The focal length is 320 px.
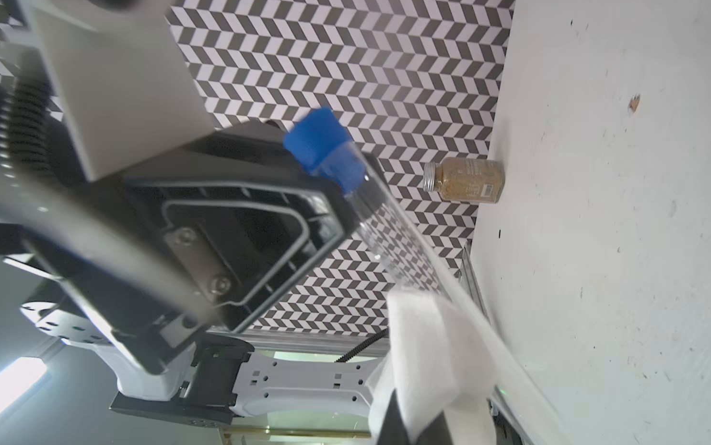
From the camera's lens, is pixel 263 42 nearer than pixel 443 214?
Yes

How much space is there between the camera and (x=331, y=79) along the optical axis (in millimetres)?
566

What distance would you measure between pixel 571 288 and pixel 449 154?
15.41 inches

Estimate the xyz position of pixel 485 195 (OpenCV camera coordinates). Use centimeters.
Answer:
(19.4, -3.7, 45.1)

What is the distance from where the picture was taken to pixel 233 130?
13.7 centimetres

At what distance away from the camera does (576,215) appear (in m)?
0.24

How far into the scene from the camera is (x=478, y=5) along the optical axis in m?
0.47

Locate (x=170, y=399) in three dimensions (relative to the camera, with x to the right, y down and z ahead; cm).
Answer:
(-21.2, 19.1, 41.2)

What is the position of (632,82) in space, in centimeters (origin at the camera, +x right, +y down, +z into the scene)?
(18.0, -8.5, 18.4)

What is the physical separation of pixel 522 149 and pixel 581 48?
0.427ft

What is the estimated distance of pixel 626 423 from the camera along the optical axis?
0.18 metres

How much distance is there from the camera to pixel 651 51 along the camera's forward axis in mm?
168

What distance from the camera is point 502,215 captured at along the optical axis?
0.42 m

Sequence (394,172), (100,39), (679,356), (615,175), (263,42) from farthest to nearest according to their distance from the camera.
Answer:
(394,172) > (263,42) > (615,175) > (679,356) > (100,39)

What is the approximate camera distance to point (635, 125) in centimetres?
18.0

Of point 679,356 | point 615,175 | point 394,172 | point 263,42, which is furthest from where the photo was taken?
point 394,172

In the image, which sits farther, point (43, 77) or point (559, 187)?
point (559, 187)

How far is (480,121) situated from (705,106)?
1.463ft

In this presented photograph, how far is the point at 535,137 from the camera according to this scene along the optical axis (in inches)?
12.84

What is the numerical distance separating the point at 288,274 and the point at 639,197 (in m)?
0.21

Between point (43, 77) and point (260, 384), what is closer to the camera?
point (43, 77)

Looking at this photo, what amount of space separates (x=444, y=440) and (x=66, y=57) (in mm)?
151

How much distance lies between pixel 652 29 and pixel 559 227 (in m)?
0.15
